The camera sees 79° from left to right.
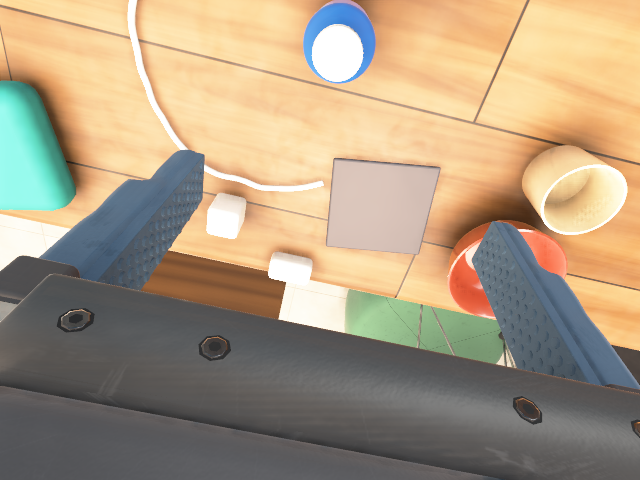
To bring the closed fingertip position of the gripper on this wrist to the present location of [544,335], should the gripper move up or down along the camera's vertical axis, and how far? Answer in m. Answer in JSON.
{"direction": "down", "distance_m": 0.038}

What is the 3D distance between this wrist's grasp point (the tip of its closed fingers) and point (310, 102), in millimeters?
250

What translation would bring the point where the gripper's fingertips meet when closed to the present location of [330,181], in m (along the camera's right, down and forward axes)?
(0.001, -0.051, 0.263)

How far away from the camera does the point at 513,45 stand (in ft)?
1.095

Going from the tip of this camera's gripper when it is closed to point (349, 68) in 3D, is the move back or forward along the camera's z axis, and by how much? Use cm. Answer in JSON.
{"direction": "forward", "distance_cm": 9.2}

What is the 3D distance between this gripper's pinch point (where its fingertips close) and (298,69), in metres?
0.251

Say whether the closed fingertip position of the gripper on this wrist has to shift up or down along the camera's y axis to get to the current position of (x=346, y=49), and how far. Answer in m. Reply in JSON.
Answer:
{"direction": "up", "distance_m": 0.105}

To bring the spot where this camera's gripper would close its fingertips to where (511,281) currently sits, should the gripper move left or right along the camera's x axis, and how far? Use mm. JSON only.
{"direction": "right", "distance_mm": 53}

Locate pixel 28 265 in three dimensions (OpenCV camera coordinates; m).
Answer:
(-0.057, 0.005, 0.076)

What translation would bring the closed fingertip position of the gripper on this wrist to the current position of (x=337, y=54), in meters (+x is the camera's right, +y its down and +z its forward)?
(0.001, -0.103, 0.088)

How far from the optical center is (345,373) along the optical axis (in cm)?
6.0

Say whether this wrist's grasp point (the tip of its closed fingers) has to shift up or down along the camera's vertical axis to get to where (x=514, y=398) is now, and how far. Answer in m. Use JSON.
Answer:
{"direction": "down", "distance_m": 0.038}

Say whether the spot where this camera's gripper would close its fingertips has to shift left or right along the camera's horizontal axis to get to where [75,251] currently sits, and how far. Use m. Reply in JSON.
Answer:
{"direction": "left", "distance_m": 0.064}

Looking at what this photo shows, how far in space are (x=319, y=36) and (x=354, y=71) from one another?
2.9 centimetres

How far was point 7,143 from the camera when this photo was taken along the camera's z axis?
366 millimetres

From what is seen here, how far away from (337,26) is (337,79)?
3.0 centimetres

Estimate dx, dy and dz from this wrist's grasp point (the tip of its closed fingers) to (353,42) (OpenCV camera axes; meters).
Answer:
(0.010, -0.108, 0.084)

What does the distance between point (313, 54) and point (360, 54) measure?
0.029m

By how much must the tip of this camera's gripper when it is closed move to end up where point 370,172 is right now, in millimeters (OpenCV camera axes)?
(42, -58, 249)

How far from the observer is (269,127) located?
1.269 ft
